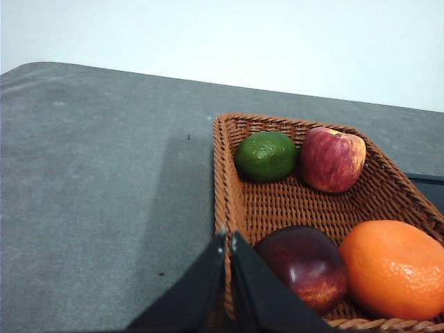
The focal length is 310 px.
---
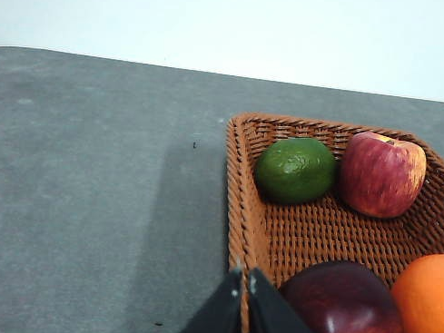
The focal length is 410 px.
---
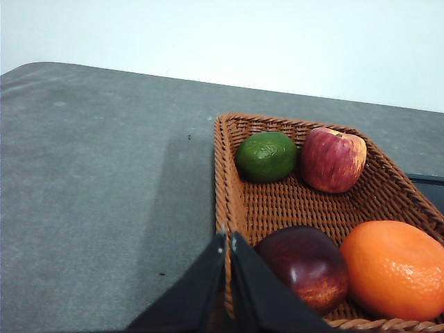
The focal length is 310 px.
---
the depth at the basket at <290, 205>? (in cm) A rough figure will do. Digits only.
34
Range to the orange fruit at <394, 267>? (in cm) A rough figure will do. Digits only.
21
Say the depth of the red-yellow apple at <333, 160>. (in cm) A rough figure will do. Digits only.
34
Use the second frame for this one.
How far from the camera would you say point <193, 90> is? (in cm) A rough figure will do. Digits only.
64
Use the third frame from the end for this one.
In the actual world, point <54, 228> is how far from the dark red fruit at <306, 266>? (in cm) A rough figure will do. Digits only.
22
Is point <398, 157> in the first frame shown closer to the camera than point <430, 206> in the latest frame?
No
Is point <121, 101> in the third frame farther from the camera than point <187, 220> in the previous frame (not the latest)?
Yes
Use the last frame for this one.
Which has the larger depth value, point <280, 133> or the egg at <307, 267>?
point <280, 133>
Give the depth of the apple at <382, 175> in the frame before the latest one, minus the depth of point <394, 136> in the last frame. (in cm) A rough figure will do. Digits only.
-27
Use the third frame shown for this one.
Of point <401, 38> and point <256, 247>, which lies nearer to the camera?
point <256, 247>
